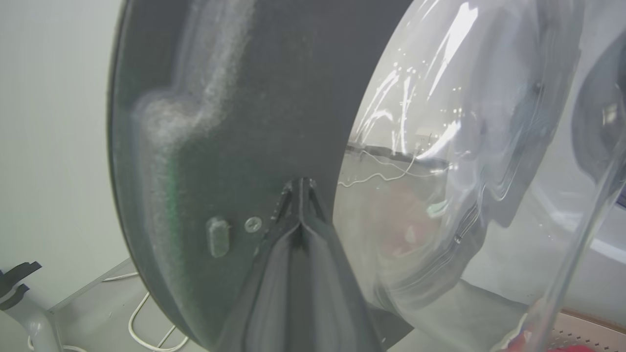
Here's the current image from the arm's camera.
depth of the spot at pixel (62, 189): 55.9 cm
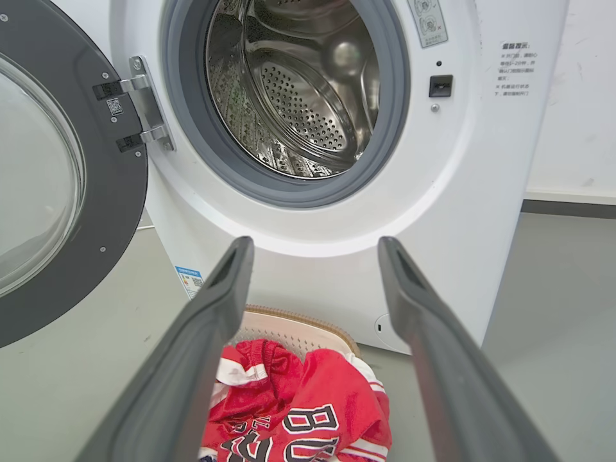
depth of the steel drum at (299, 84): 75.6 cm
